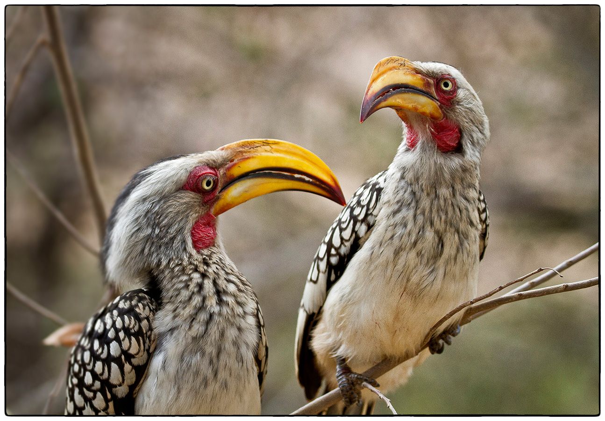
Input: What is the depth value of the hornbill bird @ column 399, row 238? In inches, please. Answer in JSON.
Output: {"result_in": 24.8}
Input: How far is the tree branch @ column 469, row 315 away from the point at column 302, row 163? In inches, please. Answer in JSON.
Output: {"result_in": 6.7}
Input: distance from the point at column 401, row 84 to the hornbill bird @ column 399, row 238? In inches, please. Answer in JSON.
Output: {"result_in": 4.4}
